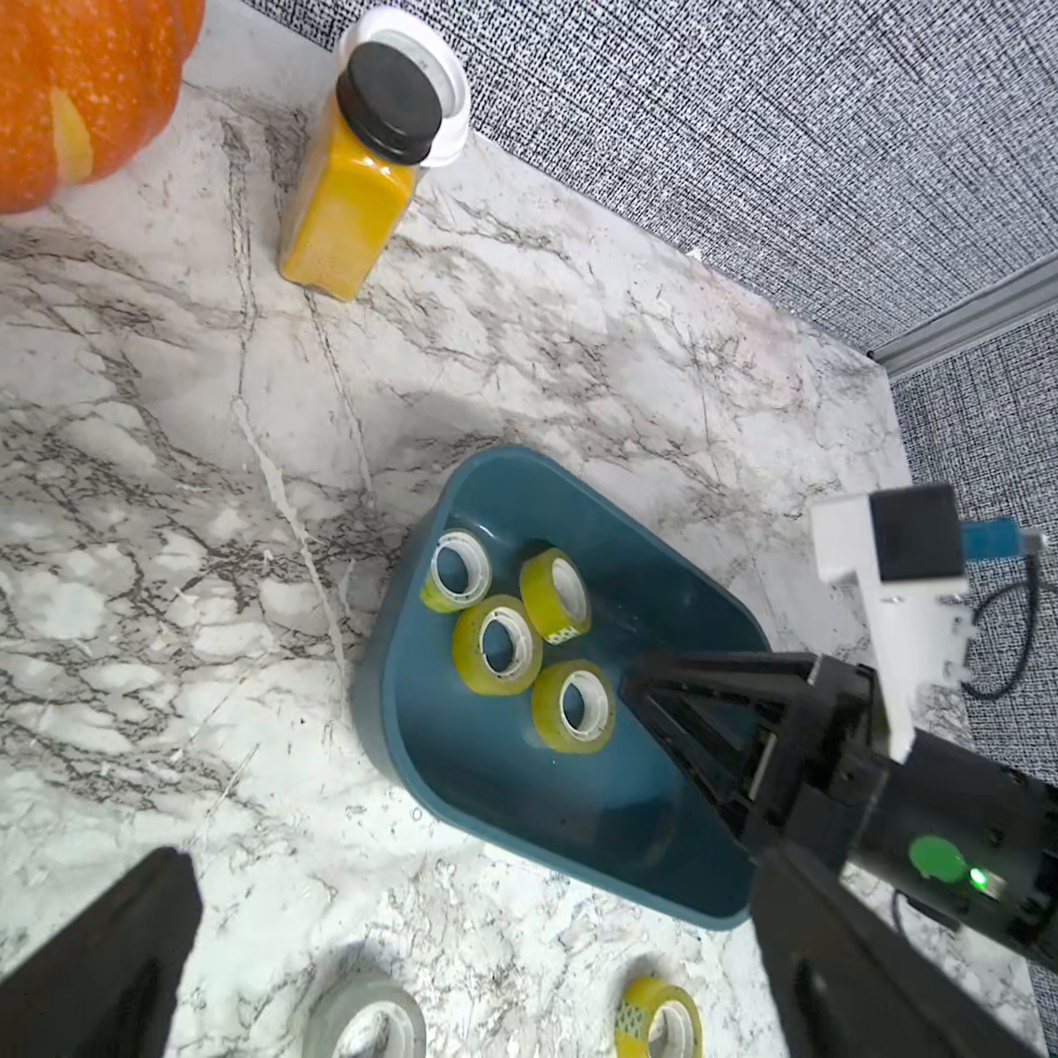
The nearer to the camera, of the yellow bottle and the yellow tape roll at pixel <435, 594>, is the yellow bottle.
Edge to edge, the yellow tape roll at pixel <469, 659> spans 4.7 cm.
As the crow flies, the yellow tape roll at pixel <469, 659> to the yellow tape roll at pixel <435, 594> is 3.5 cm.
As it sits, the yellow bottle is 10.3 cm tall.
